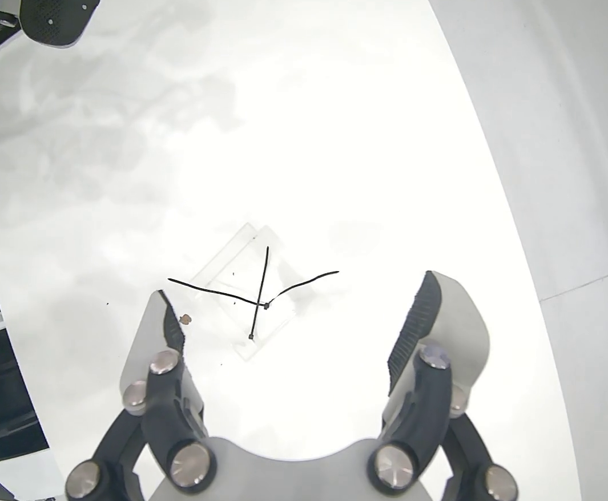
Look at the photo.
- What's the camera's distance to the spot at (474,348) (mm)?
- 78 mm
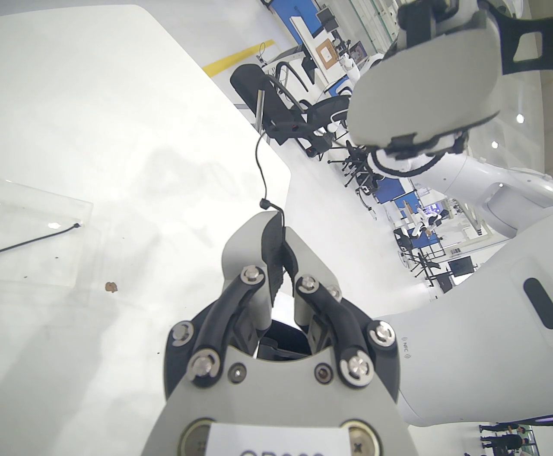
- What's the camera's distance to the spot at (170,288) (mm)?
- 280 mm
